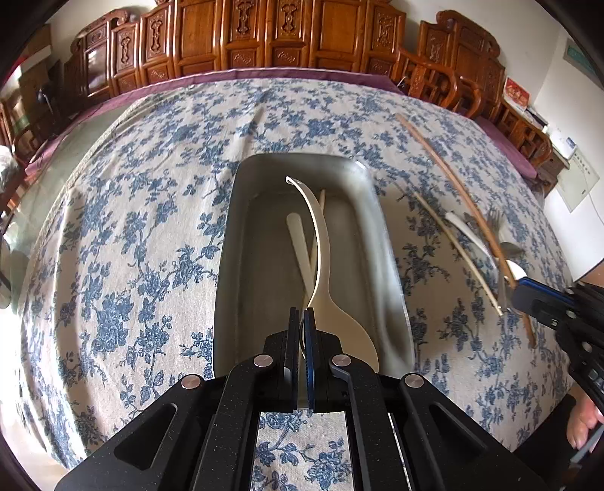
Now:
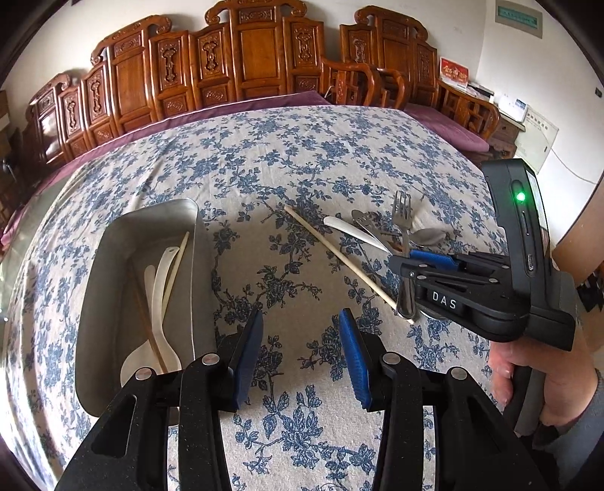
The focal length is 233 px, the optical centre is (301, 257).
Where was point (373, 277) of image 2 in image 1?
[480, 272]
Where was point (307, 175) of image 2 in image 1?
[422, 167]
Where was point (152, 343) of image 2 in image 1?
[320, 307]
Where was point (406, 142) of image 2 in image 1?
[485, 157]
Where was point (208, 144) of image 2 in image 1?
[314, 105]
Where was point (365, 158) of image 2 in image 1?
[460, 165]
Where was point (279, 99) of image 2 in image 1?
[353, 76]
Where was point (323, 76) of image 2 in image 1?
[398, 65]
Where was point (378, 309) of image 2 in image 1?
[483, 299]
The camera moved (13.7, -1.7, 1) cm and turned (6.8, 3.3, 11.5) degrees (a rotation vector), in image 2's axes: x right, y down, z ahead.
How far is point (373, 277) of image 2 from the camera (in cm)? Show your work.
In image 1: (480, 272)
Lens distortion: too large to triangulate
Depth ~ 22.8 cm
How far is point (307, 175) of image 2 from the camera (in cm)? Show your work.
In image 1: (422, 167)
Lens distortion: too large to triangulate
Depth ~ 33.1 cm
